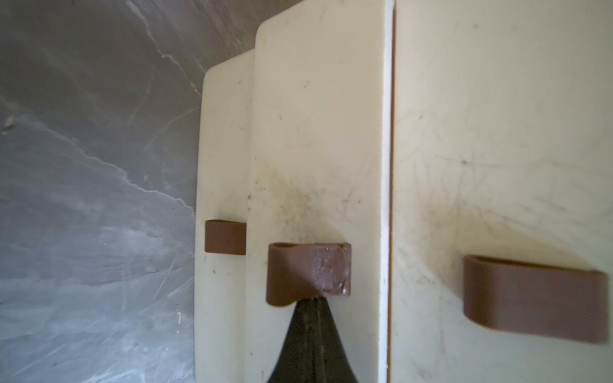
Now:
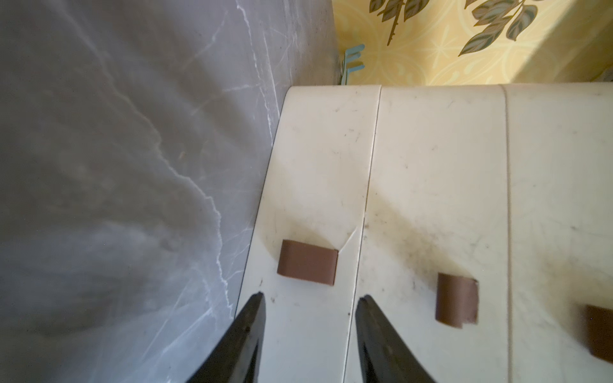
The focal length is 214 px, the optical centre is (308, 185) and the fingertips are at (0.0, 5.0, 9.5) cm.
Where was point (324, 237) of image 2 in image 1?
[240, 212]
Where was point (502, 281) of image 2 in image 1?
[374, 240]
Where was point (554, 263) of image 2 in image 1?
[438, 209]
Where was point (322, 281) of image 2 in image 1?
[238, 253]
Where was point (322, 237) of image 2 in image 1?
[239, 212]
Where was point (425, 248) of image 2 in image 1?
[300, 212]
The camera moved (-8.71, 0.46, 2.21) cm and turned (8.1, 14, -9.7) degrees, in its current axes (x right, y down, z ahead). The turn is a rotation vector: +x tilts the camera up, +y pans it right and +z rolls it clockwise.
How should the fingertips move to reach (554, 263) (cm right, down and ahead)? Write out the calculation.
Match in image 1: (438, 209)
Lens distortion: small
Corrected for the turn = (438, 209) rotated by (-8.1, -14, 9.7) degrees = (370, 252)
Parallax in x = 370 - 554 = -184 px
Pixels from centre = 370 - 308 = 62 px
Depth = (focal length × move right - pixels from centre × move ahead) / parallax = (214 × (-8.71) - 62 × 2.21) / (-184) = (-1863.94 - 137.02) / (-184) = -2000.96 / (-184) = 10.9 cm
Right of the camera ≈ 12.6 cm
Down from the camera ≈ 3.7 cm
Offset = (right, down, depth) - fingertips = (12.6, 3.7, 10.9) - (0.0, 5.0, 9.5) = (12.6, -1.3, 1.4) cm
Between the fingers? no
